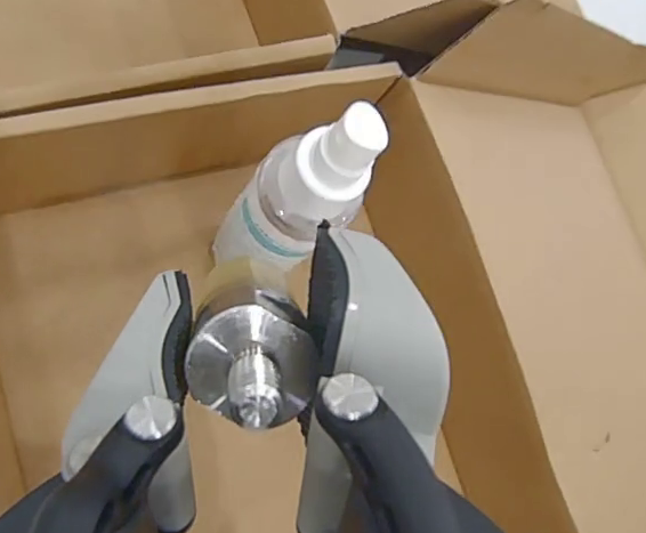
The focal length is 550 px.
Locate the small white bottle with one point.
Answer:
(293, 195)

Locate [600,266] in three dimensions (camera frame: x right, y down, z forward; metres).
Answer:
(0.163, 0.000, 0.336)

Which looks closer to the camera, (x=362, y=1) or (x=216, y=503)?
(x=216, y=503)

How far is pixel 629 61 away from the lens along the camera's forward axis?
36.7 cm

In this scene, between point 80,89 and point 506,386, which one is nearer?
point 80,89

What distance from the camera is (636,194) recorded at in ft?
1.312

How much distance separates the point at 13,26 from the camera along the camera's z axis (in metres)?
0.267

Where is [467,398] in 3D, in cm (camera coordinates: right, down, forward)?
(7.0, 6.6, 27.9)

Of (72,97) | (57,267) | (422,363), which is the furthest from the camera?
(57,267)

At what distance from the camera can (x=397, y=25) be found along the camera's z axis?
25.2 centimetres

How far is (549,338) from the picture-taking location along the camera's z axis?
26.9cm

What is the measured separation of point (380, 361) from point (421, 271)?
0.632 ft

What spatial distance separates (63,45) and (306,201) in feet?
0.613

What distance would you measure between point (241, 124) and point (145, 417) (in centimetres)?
19.0

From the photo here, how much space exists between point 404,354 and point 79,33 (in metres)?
0.270

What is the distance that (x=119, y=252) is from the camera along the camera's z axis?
0.259 meters

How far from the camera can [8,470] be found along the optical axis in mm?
203

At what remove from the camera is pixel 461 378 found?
0.278 m
